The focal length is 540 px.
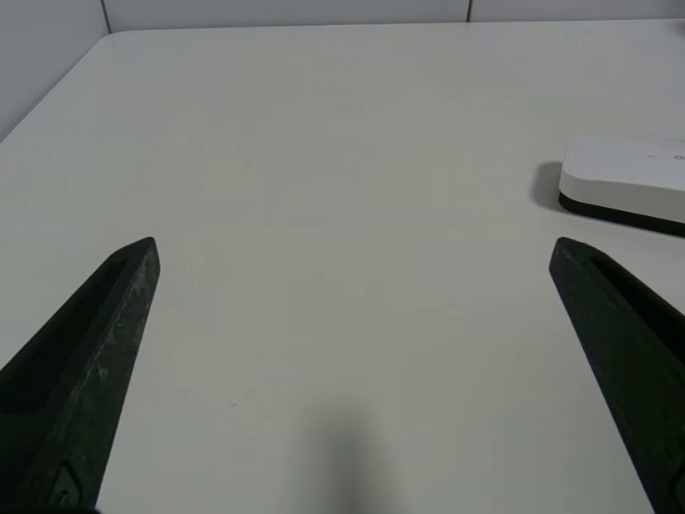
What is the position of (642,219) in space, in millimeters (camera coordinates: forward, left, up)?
(305, -163, 21)

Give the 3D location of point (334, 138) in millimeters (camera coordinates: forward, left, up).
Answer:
(389, 7, 86)

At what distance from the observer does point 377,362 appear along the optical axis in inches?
9.20

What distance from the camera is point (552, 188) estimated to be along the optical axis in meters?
0.338

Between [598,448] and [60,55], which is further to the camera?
[60,55]

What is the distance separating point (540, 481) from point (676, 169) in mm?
192

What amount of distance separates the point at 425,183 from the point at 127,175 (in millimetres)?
196

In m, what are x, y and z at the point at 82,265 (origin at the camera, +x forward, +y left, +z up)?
(0.279, 0.140, -0.005)

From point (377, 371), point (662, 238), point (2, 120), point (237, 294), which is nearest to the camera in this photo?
point (377, 371)

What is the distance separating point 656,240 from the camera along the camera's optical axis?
0.978ft

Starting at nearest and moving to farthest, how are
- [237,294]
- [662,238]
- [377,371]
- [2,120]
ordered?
[377,371] → [237,294] → [662,238] → [2,120]

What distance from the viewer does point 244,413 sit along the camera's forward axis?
21.3 centimetres

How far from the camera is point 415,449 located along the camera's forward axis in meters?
0.203

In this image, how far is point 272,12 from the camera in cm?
58.1

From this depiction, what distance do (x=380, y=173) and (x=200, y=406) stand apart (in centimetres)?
19.7

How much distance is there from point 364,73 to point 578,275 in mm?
406

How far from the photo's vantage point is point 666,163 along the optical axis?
299mm

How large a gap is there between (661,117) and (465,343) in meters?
0.290

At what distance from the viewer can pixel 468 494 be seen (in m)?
0.191

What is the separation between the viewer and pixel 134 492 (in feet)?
0.614

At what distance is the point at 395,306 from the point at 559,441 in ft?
0.293

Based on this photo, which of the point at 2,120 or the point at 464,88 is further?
the point at 464,88

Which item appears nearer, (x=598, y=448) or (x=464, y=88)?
(x=598, y=448)
